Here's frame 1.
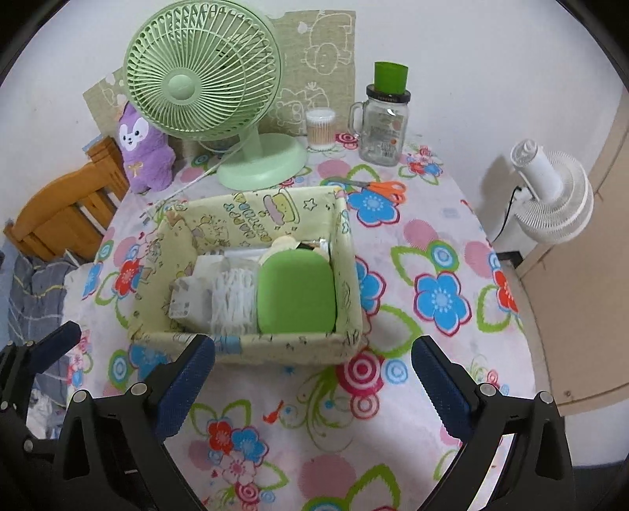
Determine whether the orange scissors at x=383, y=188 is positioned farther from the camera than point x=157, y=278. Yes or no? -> Yes.
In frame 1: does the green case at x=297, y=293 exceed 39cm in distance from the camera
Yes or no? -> No.
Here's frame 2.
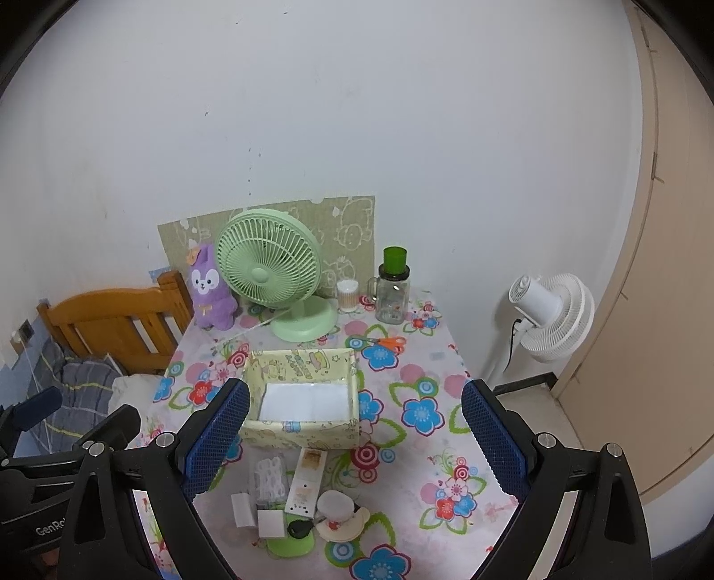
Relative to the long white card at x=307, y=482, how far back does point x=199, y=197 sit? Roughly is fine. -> 22cm.
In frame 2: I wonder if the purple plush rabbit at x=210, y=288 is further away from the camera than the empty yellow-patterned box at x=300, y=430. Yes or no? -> Yes.
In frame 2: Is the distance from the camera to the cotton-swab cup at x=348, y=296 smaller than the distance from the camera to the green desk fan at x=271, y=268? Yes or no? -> No.
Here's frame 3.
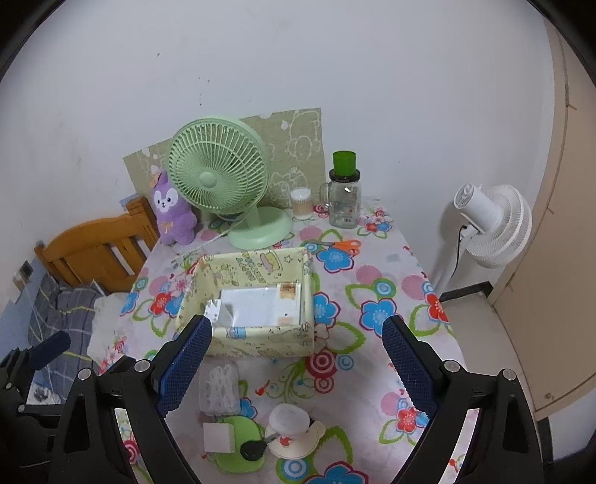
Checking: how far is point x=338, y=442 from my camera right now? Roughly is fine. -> 23cm.
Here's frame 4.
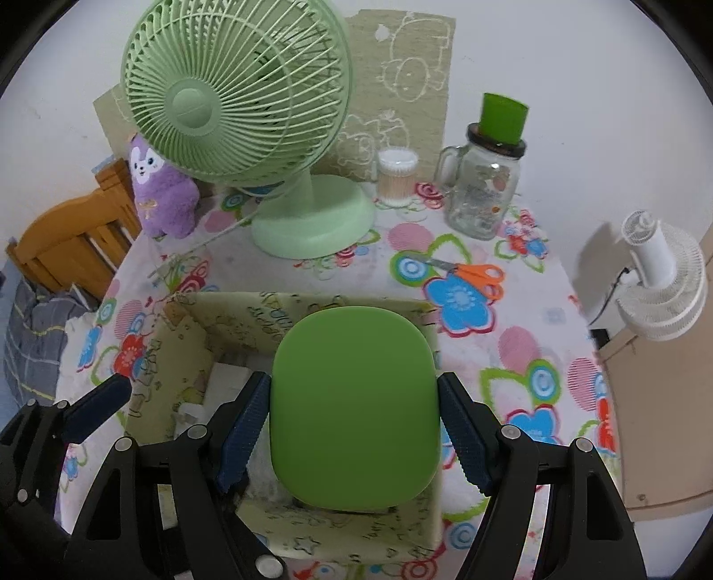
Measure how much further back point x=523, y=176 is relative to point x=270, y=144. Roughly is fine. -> 22cm.
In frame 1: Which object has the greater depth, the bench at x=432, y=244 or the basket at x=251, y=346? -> The bench.
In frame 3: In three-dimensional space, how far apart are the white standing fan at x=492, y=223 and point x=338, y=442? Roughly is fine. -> 70cm.
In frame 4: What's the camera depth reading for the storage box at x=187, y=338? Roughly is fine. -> 19cm.
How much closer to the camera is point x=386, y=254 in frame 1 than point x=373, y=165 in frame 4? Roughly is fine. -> 10cm.
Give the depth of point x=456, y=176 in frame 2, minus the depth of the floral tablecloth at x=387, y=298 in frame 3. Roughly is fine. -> 21cm.
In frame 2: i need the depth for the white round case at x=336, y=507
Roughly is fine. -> 32cm.
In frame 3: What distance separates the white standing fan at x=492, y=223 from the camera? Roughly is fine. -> 51cm.
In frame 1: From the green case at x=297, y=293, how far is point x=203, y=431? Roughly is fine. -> 19cm.
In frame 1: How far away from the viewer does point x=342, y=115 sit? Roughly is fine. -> 44cm.
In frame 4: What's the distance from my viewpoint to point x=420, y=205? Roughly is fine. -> 38cm.
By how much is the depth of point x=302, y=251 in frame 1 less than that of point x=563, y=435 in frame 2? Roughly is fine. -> 77cm.
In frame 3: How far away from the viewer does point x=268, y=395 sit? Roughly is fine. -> 29cm.
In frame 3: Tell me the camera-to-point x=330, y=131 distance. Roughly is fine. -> 54cm.
